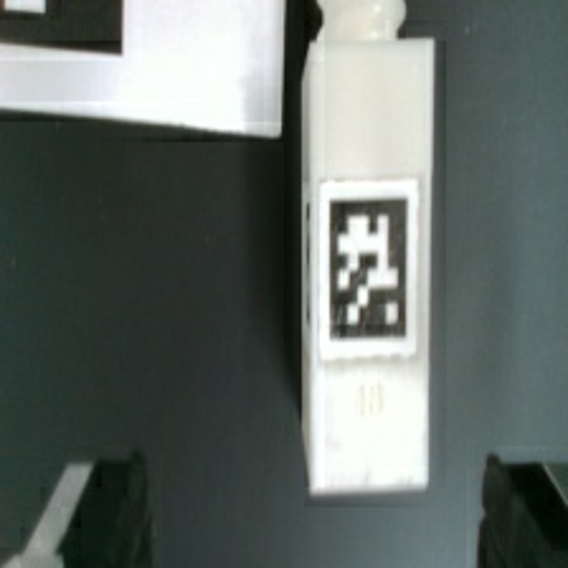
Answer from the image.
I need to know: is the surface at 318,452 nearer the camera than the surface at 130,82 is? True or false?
True
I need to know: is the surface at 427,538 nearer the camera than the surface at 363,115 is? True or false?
False
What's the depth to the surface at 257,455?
Estimated at 13.2 cm.
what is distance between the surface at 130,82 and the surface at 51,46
Around 2.5 cm, point to point.
